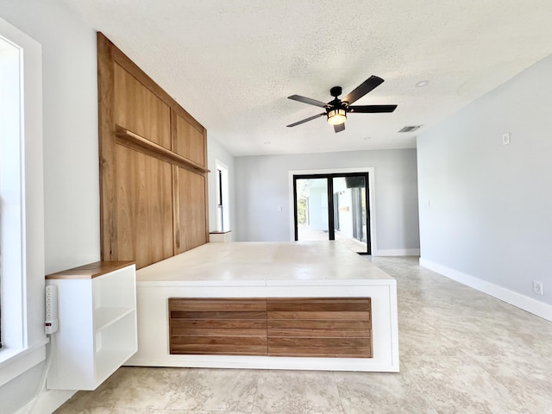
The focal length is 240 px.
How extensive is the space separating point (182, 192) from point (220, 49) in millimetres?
1760

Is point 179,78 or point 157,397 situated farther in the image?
point 179,78

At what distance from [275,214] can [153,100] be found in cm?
389

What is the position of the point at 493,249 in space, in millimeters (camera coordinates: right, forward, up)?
(2725, 2941, -534)

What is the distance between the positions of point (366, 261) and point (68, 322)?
7.05 ft

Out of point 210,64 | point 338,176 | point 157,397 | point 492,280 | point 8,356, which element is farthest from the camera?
point 338,176

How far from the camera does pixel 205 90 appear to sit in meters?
2.60

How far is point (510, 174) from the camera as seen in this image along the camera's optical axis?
8.77ft

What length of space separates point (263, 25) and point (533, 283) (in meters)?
3.56

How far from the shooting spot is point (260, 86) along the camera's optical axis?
2531 millimetres

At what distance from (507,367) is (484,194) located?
2.20 metres

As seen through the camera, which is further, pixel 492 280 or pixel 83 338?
pixel 492 280

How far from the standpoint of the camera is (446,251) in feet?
12.8

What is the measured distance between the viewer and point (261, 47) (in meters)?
1.92

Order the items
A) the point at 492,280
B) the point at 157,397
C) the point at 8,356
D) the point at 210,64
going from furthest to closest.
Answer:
the point at 492,280 → the point at 210,64 → the point at 157,397 → the point at 8,356

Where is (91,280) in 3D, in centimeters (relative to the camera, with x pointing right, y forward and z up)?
(-99, 126, -40)

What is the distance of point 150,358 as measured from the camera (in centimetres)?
171

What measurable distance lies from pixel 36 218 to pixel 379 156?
593 centimetres

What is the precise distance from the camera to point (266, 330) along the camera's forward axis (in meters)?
1.66

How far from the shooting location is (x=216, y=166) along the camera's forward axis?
14.8 feet

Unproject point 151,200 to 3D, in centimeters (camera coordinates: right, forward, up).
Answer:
(-126, 238, 7)

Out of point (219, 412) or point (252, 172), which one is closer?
point (219, 412)

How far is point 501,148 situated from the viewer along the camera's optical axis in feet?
9.12
